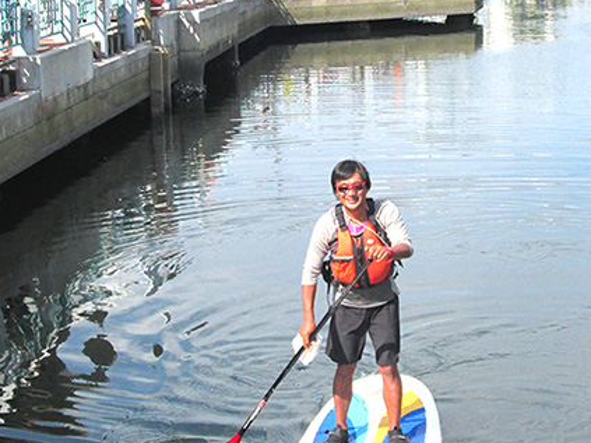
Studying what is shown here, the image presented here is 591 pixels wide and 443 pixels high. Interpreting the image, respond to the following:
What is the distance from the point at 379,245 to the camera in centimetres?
727

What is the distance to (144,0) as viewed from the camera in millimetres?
25921

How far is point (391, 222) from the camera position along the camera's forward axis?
289 inches

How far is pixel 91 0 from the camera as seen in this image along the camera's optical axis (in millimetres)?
21841

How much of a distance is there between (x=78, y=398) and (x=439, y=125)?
13.0 m

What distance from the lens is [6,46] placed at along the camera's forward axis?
58.6 feet

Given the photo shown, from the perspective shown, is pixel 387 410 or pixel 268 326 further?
pixel 268 326

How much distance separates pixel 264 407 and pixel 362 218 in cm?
234

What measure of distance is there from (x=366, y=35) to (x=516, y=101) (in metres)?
17.1

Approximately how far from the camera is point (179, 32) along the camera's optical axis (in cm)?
2734

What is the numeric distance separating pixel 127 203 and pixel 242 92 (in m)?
11.8

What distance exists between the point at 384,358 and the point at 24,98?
1091cm

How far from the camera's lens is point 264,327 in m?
11.2

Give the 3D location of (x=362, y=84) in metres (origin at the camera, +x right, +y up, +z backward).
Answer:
(1.39, 2.84, -28.45)

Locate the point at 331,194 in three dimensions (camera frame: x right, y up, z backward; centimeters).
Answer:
(44, 32, -1640)

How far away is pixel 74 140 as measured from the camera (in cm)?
2083

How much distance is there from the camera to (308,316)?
742 cm

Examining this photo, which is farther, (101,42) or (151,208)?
(101,42)

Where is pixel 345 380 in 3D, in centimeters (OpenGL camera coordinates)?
(29, -91, -778)

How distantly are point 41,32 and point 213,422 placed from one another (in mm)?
11640

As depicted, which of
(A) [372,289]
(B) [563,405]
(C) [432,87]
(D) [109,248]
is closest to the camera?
(A) [372,289]

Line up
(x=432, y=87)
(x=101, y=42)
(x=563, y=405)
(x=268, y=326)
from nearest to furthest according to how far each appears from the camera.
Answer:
(x=563, y=405) → (x=268, y=326) → (x=101, y=42) → (x=432, y=87)

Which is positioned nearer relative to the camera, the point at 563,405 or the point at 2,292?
the point at 563,405
